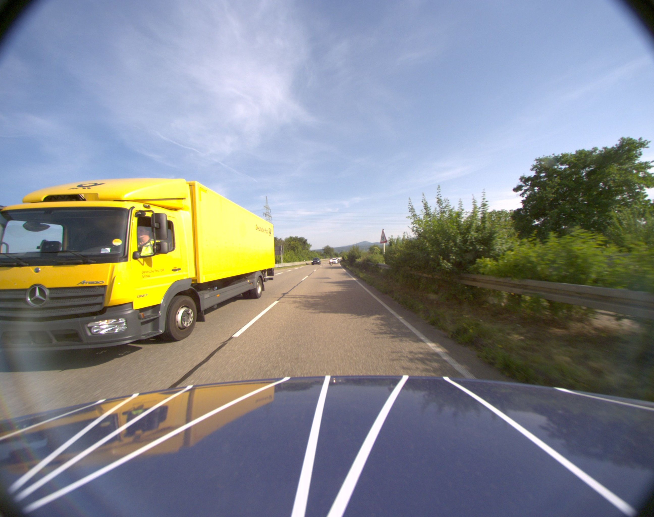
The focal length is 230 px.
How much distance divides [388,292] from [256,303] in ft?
17.0

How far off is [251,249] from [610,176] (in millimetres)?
39123

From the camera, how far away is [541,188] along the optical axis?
93.2 ft

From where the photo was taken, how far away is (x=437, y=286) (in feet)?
20.2

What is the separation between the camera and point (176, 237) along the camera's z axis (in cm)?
461

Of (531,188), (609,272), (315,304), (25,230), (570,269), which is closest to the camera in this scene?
(609,272)

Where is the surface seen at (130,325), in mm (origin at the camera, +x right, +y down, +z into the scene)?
(-3026, 987, 3508)

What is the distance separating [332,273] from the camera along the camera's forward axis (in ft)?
79.3

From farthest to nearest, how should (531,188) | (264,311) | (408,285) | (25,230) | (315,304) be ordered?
(531,188), (408,285), (315,304), (264,311), (25,230)

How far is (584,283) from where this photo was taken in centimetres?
345

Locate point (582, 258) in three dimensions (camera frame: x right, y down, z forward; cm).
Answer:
(384, -5, 347)

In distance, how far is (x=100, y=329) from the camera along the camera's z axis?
3366 mm

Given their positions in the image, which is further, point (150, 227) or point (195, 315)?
point (195, 315)

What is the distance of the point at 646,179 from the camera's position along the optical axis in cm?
2491

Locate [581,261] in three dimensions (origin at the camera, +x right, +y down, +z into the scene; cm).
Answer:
(390, 0, 353)

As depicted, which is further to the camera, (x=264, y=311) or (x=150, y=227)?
(x=264, y=311)

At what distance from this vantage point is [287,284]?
49.4ft

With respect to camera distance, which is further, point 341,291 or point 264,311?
point 341,291

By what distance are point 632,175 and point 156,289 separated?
42444mm

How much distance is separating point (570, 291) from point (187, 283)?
679 centimetres

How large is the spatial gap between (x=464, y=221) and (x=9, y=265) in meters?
9.29

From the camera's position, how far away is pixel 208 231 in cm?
548

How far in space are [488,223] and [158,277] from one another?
7.05 m
